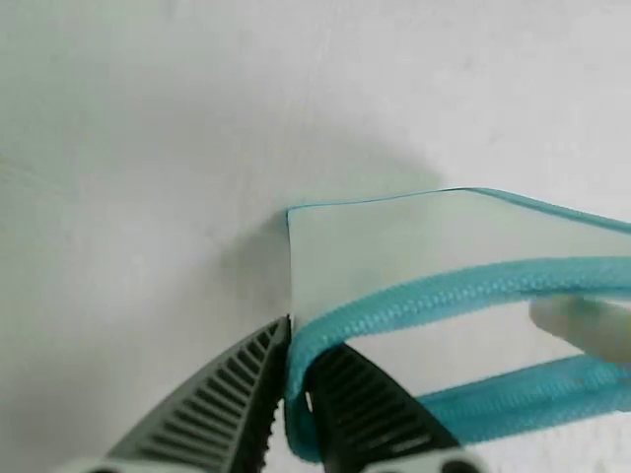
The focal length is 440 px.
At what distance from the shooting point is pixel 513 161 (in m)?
0.30

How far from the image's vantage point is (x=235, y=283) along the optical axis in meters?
0.29

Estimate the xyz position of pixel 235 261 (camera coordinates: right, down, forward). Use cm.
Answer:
(-5.3, 1.4, 28.8)

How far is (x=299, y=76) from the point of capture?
300 mm

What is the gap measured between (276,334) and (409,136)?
20.8 cm

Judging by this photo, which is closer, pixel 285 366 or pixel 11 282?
pixel 285 366

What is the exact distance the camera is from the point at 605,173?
309 mm

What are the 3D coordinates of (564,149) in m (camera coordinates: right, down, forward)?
(0.170, -0.062, 0.307)

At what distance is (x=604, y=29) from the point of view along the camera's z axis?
31.6 centimetres

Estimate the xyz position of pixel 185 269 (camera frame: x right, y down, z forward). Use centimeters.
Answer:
(-8.3, 1.9, 28.5)

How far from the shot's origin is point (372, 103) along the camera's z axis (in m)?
0.30

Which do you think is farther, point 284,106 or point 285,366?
point 284,106

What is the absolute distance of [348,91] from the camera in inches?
11.84

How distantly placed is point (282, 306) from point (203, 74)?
0.16 meters

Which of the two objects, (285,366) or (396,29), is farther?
(396,29)

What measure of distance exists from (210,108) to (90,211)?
10.1 cm

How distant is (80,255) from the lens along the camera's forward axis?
28.2 centimetres

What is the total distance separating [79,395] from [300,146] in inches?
8.23

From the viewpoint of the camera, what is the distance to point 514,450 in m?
0.30

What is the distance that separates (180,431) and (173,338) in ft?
0.66

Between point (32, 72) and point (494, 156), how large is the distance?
31.1 centimetres
